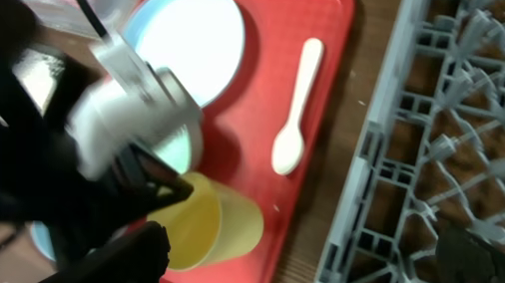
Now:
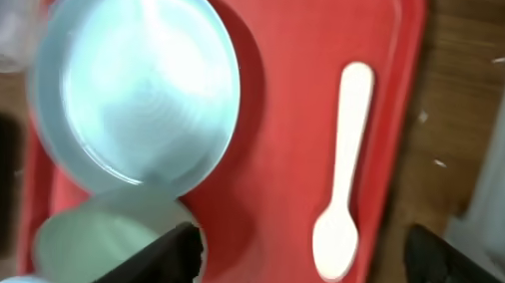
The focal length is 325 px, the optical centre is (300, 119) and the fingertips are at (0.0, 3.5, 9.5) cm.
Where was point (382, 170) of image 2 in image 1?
[322, 103]
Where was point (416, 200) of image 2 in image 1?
[345, 130]
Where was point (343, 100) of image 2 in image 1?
[303, 59]
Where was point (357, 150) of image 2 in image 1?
[308, 91]
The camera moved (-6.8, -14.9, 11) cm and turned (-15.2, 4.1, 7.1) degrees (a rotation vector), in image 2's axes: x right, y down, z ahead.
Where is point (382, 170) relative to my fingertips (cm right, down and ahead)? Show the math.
Match in image 1: (322, 103)
Lens distortion: small
With the camera's turn undone = (322, 103) rotated by (15.2, -4.1, -7.1) degrees = (291, 12)
Parallax in y = 12 - 170 = -158 px
Pixels from centre = 12 - 119 = -107 px
Depth = (focal length * move down - pixels from centre * move ahead) / parallax = (325 * (-14.9) - (-107) * 11) / (-158) = (-4842.5 - (-1177)) / (-158) = -3665.5 / (-158) = 23.2 cm
Right of the camera = (x - centre x) * depth / focal length = (382 - 300) * 23.2 / 325 = 5.9 cm
Down from the camera = (y - centre y) * depth / focal length = (170 - 119) * 23.2 / 325 = 3.6 cm
Offset = (right, down, depth) - fingertips = (5.9, 3.6, 23.2) - (0.0, 3.5, 9.5) = (5.9, 0.1, 13.7) cm
If I closed now, would that point be between the fingertips? no
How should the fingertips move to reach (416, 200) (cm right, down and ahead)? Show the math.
Match in image 1: (345, 130)
Lens distortion: small
With the camera's turn undone = (345, 130) rotated by (15.2, -4.1, -7.1) degrees = (318, 38)
Parallax in y = 38 - 200 = -162 px
Pixels from centre = 38 - 119 = -81 px
Depth = (focal length * move down - pixels from centre * move ahead) / parallax = (325 * (-14.9) - (-81) * 11) / (-162) = (-4842.5 - (-891)) / (-162) = -3951.5 / (-162) = 24.4 cm
Right of the camera = (x - centre x) * depth / focal length = (416 - 300) * 24.4 / 325 = 8.7 cm
Down from the camera = (y - centre y) * depth / focal length = (200 - 119) * 24.4 / 325 = 6.1 cm
Offset = (right, down, depth) - fingertips = (8.7, 6.1, 24.4) - (0.0, 3.5, 9.5) = (8.7, 2.6, 14.9) cm
If I closed now, would that point be between the fingertips? no
